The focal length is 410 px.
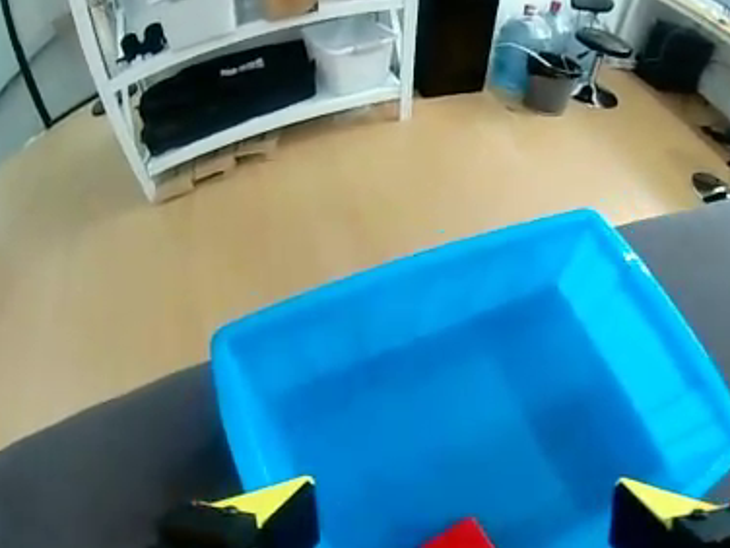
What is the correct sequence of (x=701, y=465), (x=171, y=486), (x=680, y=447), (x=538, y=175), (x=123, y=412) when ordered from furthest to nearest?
(x=538, y=175) > (x=123, y=412) > (x=171, y=486) > (x=680, y=447) > (x=701, y=465)

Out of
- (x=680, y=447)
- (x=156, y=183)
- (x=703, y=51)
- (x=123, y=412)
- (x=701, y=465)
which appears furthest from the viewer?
(x=703, y=51)

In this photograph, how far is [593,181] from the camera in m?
1.384

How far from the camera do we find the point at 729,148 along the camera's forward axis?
1644 mm

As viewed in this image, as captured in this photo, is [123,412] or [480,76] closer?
[123,412]

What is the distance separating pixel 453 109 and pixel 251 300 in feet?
3.930

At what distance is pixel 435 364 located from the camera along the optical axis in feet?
0.773

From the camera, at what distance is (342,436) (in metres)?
0.214

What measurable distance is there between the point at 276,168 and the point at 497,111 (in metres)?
0.993

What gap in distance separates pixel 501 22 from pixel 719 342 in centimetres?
193.4

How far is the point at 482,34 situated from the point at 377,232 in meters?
1.083

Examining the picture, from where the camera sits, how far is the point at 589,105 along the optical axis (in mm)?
1767

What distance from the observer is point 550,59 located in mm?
1599

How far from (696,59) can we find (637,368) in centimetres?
282.9

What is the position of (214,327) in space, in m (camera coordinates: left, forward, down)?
(0.440, 1.122, 0.137)

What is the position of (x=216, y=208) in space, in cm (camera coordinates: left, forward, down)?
(55.1, 142.5, -24.7)

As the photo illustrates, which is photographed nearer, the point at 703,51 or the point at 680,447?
the point at 680,447

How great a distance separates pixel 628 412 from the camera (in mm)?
202

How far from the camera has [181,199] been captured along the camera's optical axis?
4.878 feet

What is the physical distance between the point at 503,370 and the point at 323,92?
159.1 centimetres

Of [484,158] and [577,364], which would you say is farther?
[484,158]

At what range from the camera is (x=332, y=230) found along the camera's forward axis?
1.295 metres

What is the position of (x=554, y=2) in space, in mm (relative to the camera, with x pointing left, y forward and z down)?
(-827, 1581, -1426)
